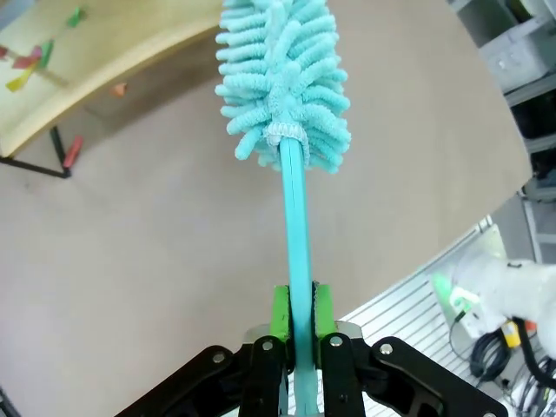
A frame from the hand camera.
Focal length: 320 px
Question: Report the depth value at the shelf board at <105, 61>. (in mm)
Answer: 271 millimetres

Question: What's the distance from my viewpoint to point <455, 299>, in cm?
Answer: 62.6 centimetres

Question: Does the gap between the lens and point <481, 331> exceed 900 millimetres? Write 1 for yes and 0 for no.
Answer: 0

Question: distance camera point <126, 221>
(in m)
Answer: 0.428 metres

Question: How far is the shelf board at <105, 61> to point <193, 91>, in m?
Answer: 0.182 metres

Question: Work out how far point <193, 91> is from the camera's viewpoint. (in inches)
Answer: 17.5 inches

